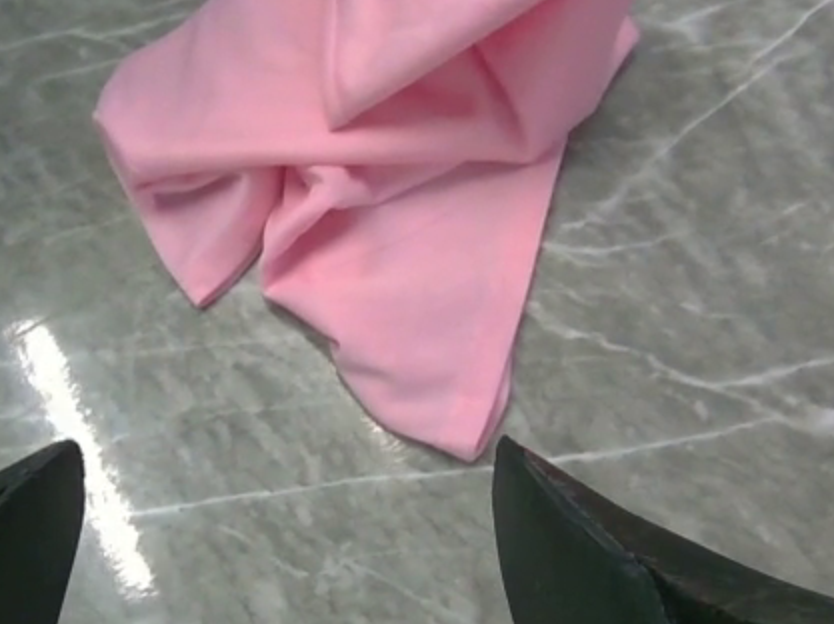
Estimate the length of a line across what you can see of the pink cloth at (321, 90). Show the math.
Actual size ≈ 21.7 cm
Edges: (167, 36), (556, 173)
Size in pixels = √((556 - 167)² + (173 - 36)²) = 412 px
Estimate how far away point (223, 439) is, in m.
0.37
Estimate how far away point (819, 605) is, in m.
0.07
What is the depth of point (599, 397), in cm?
36.2
